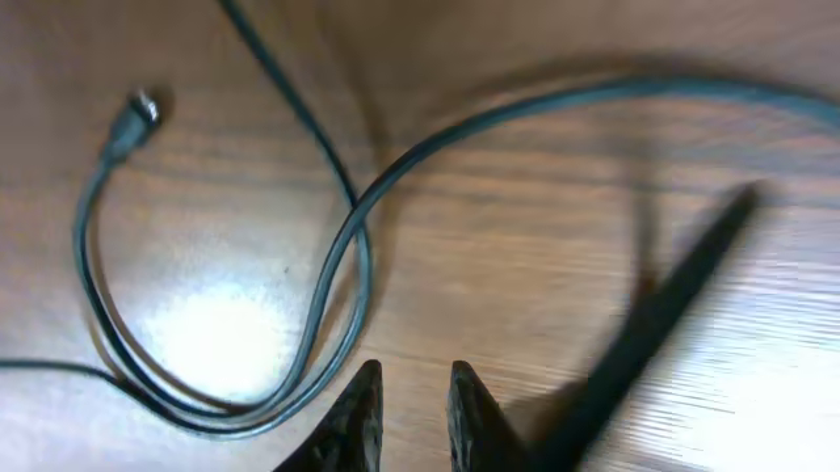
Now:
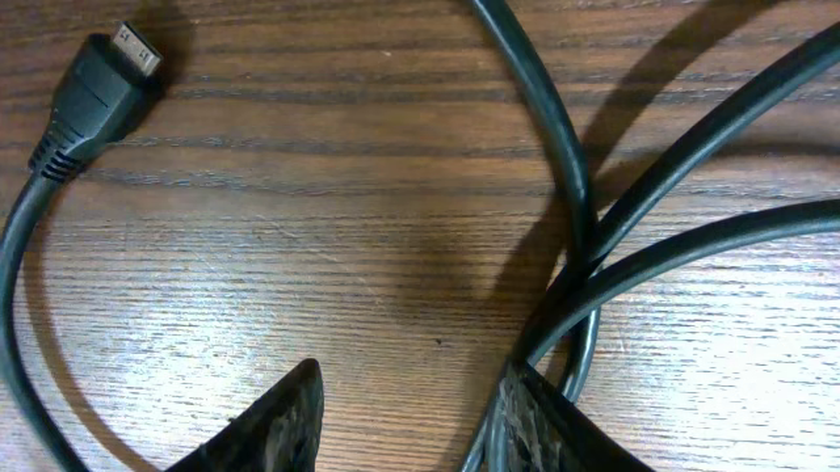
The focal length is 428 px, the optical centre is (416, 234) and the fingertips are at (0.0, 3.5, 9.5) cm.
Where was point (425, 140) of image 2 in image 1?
[276, 155]
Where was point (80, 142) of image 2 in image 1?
[121, 148]
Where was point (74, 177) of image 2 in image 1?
[118, 165]
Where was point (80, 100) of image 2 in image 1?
[121, 129]
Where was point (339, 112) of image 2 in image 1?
[238, 139]
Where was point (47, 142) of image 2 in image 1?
[107, 148]
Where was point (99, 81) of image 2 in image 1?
[129, 120]
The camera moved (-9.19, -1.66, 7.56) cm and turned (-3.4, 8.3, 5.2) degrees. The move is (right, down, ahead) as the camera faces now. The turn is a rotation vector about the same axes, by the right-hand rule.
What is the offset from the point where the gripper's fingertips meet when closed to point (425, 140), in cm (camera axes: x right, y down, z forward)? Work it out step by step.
In image 1: (276, 155)
Lens distortion: small
With the camera's turn undone = (276, 155) rotated by (3.4, -8.3, -5.2) degrees = (193, 140)
Shift in x = 193 - 425 = -232 px
Pixels from centre = 193 - 416 = -223 px
Depth = (focal length · move right - pixels from centre · move ahead) / shift = (428 · (-9.19) - (-223) · 7.56) / (-232) = (-3933.32 - (-1685.88)) / (-232) = -2247.44 / (-232) = 9.7 cm
Right of the camera = (x - centre x) · depth / focal length = (425 - 416) · 9.7 / 428 = 0.2 cm
Down from the camera = (y - centre y) · depth / focal length = (140 - 234) · 9.7 / 428 = -2.1 cm
Offset = (right, down, depth) - fingertips = (0.2, -2.1, 9.7) - (0.0, 3.5, 9.5) = (0.2, -5.6, 0.2) cm
If I closed now, would that point be between the fingertips? no
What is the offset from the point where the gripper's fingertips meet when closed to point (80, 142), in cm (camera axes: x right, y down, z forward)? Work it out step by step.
In image 1: (121, 148)
Lens distortion: small
With the camera's turn undone = (121, 148) rotated by (3.4, -8.3, -5.2) degrees = (5, 143)
Shift in x = 5 - 80 = -75 px
Pixels from centre = 5 - 416 = -411 px
Depth = (focal length · move right - pixels from centre · move ahead) / shift = (428 · (-9.19) - (-411) · 7.56) / (-75) = (-3933.32 - (-3107.16)) / (-75) = -826.16 / (-75) = 11.0 cm
Right of the camera ≈ -8.8 cm
Down from the camera ≈ -2.4 cm
Offset = (right, down, depth) - fingertips = (-8.8, -2.4, 11.0) - (0.0, 3.5, 9.5) = (-8.8, -5.9, 1.5) cm
If I closed now, would that point be between the fingertips? no
